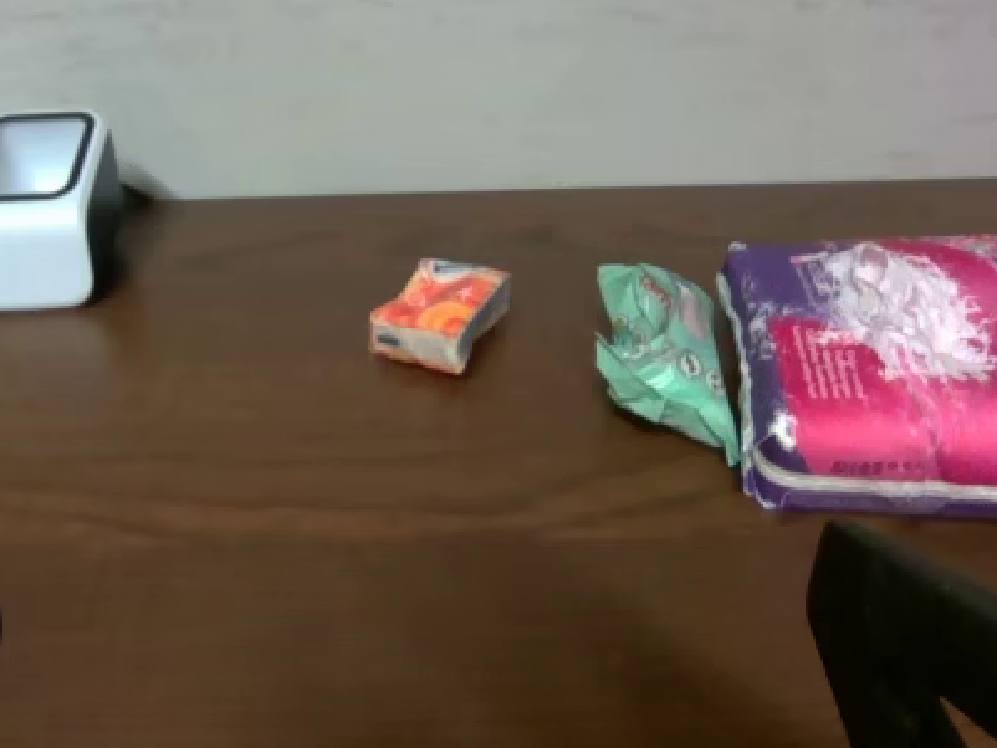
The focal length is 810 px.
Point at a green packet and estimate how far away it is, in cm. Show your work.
Pixel: (660, 354)
Opposite edges: (604, 378), (717, 356)
Span in pixels = sqrt((717 - 604)^2 + (378 - 356)^2) = 115 px
Real span ≈ 5.2 cm
Depth = focal length * real span / span in pixels = 810 * 5.2 / 115 = 36.6 cm
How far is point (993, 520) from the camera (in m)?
0.320
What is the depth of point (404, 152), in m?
0.607
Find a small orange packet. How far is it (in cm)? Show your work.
Pixel: (451, 304)
Opposite edges: (387, 300), (491, 326)
Span in pixels = sqrt((491 - 387)^2 + (326 - 300)^2) = 107 px
Real span ≈ 5.5 cm
Depth = focal length * real span / span in pixels = 810 * 5.5 / 107 = 41.6 cm
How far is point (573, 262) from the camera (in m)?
0.521
